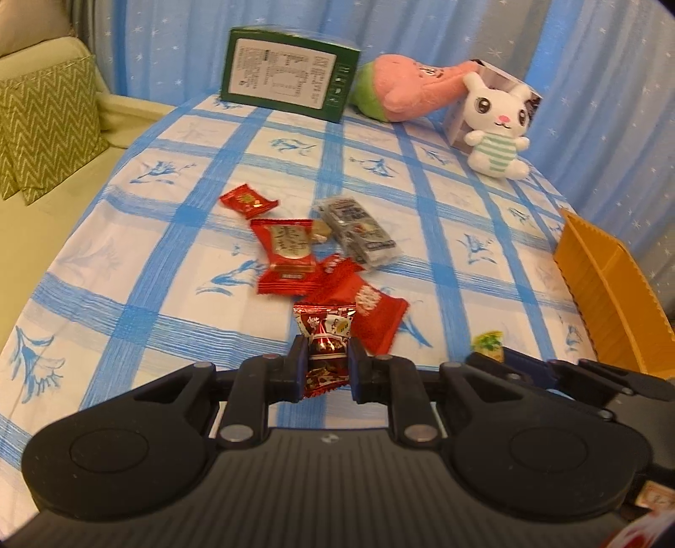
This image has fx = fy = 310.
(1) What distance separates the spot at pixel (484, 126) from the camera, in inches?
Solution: 17.8
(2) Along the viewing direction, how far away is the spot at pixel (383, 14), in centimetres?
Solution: 59.5
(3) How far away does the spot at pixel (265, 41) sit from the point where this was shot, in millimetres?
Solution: 378
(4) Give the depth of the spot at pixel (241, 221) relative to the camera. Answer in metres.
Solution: 0.267
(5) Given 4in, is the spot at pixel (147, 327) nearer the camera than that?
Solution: No.
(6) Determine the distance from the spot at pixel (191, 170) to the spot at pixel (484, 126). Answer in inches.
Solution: 18.0
